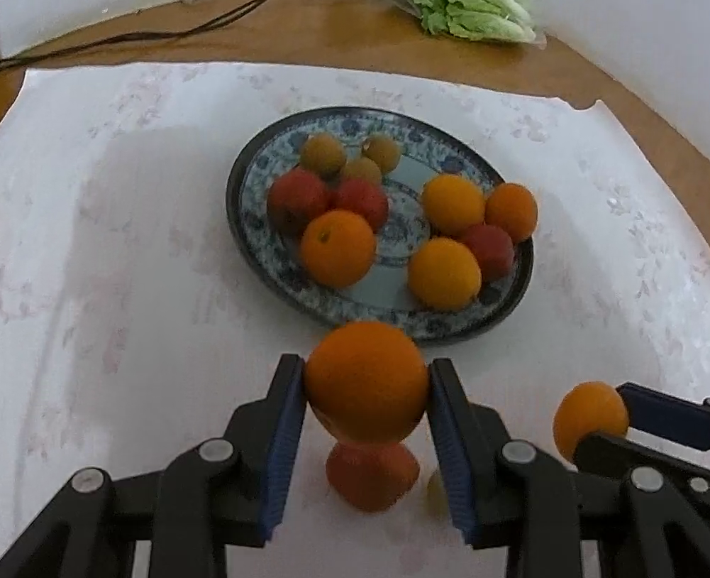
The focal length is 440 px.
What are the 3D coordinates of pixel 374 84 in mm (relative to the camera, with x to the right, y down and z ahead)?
(16, -171, 337)

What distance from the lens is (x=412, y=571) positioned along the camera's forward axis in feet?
0.492

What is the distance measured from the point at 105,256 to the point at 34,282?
0.042 m

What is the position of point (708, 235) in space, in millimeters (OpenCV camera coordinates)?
(392, -51, 362)

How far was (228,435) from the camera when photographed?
0.288 ft

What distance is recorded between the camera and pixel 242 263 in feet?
0.697

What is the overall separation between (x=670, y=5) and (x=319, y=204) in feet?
2.152

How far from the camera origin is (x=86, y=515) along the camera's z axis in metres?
0.059

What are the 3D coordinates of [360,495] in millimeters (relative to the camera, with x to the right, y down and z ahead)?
(2, 75, 145)

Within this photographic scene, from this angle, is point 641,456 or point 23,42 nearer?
point 641,456

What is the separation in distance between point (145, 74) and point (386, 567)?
358mm

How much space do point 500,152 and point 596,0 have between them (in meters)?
0.476

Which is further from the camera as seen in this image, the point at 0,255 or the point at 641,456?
the point at 0,255

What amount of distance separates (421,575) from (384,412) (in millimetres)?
100

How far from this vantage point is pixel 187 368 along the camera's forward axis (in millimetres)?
178

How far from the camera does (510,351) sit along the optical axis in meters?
0.219

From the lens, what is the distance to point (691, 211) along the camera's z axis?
0.378 metres

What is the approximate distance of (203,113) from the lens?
27.1cm

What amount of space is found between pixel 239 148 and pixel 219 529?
0.774ft

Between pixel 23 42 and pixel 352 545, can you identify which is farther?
pixel 23 42

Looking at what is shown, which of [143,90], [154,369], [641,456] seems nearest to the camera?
[641,456]

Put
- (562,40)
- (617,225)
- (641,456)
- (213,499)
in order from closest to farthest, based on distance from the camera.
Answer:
(213,499) < (641,456) < (617,225) < (562,40)

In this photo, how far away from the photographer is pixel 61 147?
0.744ft
